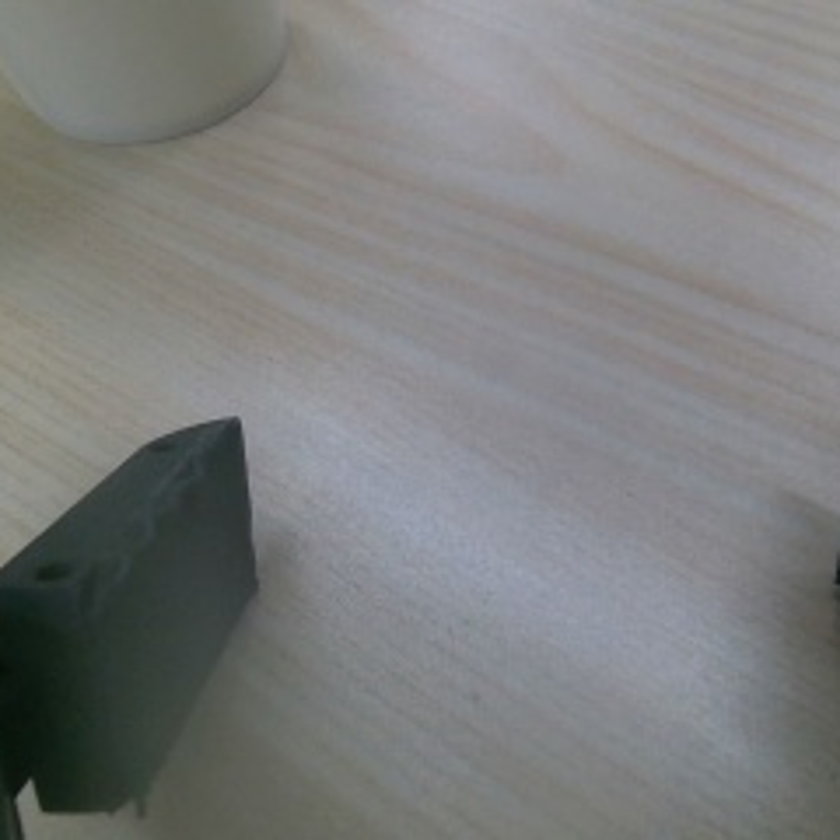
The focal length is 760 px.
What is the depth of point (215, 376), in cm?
11.9
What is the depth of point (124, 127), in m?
0.14
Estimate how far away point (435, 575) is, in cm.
10.4
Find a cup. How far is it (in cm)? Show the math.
Location: (131, 71)
Edges: (5, 71), (274, 71)
Apparent size = 274 - 5 = 269 px
True size ≈ 4.7 cm
Distance from the camera = focal length × true size / apparent size = 760 × 4.7 / 269 = 13.3 cm
